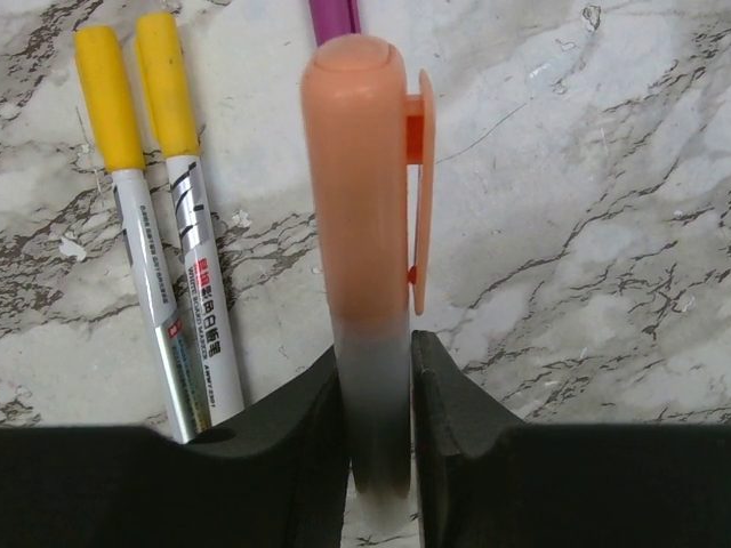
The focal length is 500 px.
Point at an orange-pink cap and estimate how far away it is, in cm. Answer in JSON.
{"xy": [370, 122], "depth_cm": 6.2}
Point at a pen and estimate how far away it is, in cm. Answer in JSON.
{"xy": [158, 39], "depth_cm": 14.6}
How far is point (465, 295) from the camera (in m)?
0.165
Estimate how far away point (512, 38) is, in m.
0.159
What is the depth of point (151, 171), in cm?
15.7
